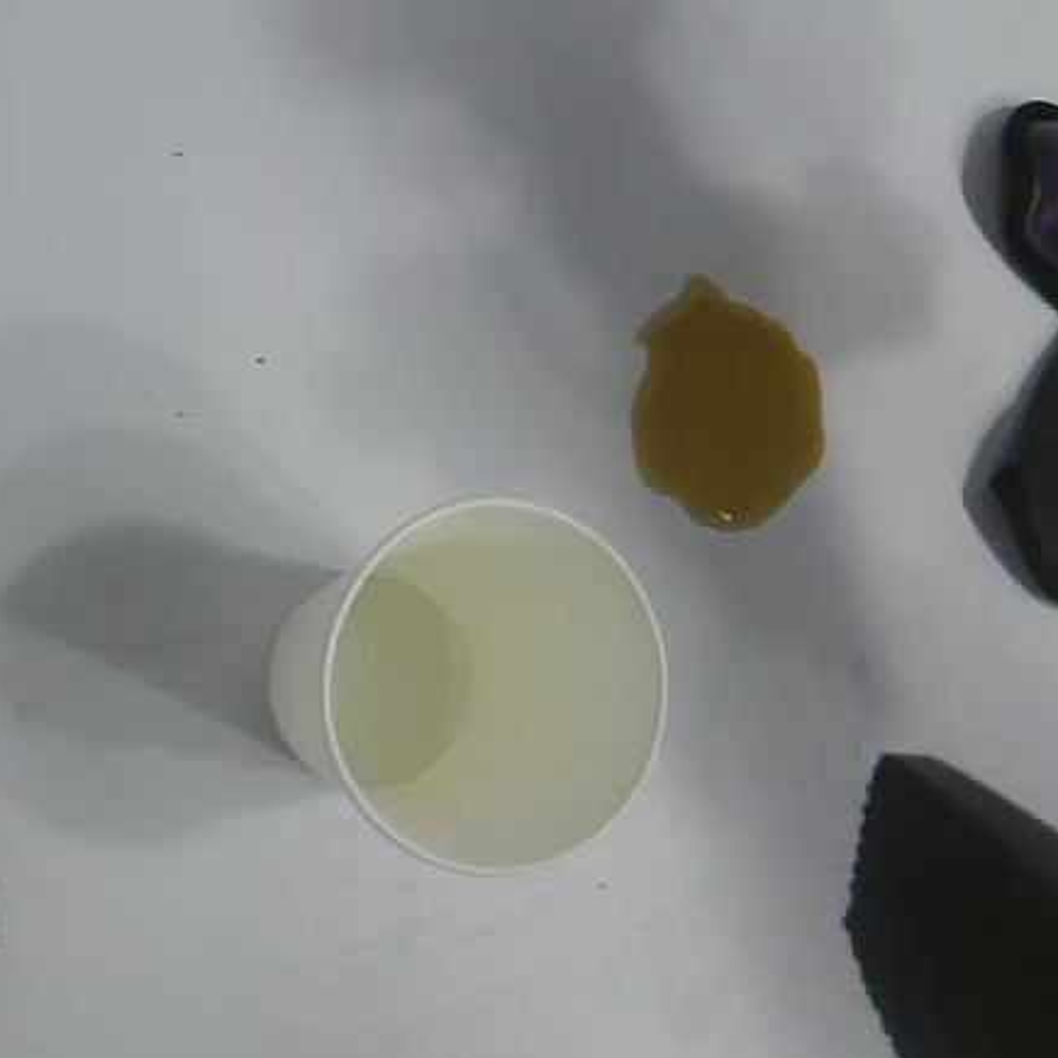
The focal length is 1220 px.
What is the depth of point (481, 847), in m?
0.250
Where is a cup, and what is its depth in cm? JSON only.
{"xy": [474, 681], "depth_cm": 31.1}
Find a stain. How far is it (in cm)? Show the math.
Location: (727, 403)
Edges: (636, 332), (801, 483)
Apparent size = √((801 − 636)² + (483 − 332)²) = 224 px
Real size ≈ 6.6 cm
Depth = focal length × real size / apparent size = 1220 × 6.6 / 224 = 35.9 cm
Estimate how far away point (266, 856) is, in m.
0.291
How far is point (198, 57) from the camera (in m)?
0.299
